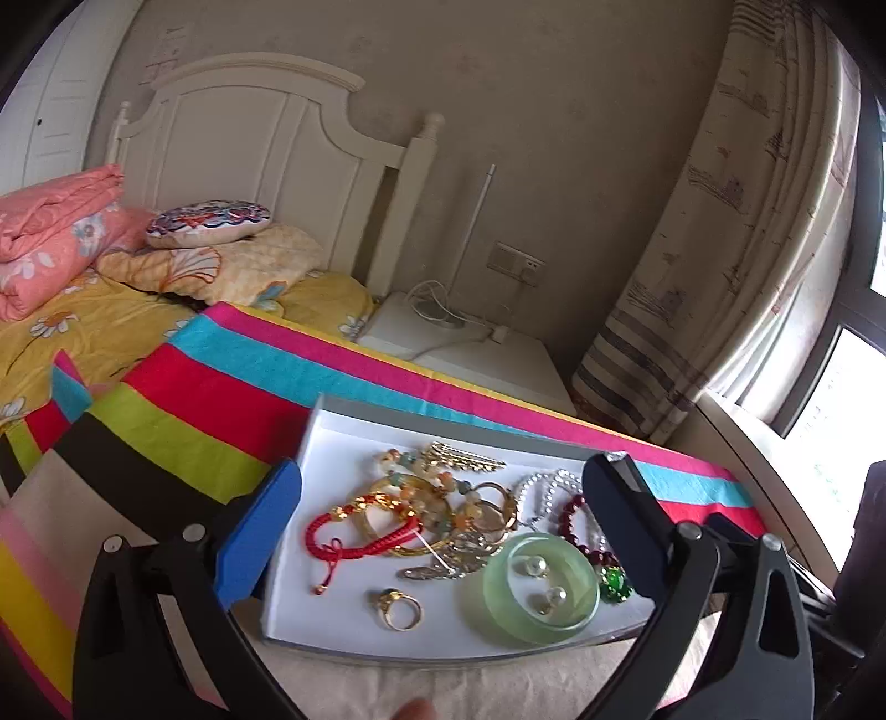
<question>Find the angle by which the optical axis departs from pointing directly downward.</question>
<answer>63°</answer>
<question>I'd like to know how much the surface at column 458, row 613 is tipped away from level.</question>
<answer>1°</answer>
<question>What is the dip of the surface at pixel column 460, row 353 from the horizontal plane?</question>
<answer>5°</answer>
